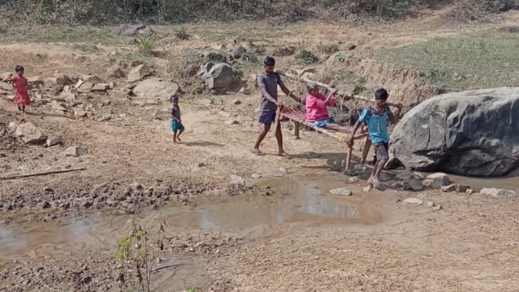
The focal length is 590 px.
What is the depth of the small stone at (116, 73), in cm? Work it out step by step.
Edges: (107, 71), (126, 73)
Real size ≈ 37.9 cm
Apparent size = sqrt((126 - 107)^2 + (73 - 71)^2) = 19 px
Depth = focal length * real size / apparent size = 590 * 37.9 / 19 = 1176.9 cm
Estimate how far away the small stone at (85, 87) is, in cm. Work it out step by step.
Edges: (76, 88), (91, 88)
Real size ≈ 27.8 cm
Apparent size = 91 - 76 = 15 px
Depth = focal length * real size / apparent size = 590 * 27.8 / 15 = 1093.5 cm
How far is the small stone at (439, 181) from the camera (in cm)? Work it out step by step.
Edges: (425, 179), (449, 179)
Real size ≈ 30.2 cm
Apparent size = 449 - 425 = 24 px
Depth = focal length * real size / apparent size = 590 * 30.2 / 24 = 742.4 cm
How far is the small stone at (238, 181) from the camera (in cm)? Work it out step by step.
Edges: (229, 180), (245, 182)
Real size ≈ 20.3 cm
Apparent size = sqrt((245 - 229)^2 + (182 - 180)^2) = 16 px
Depth = focal length * real size / apparent size = 590 * 20.3 / 16 = 748.6 cm
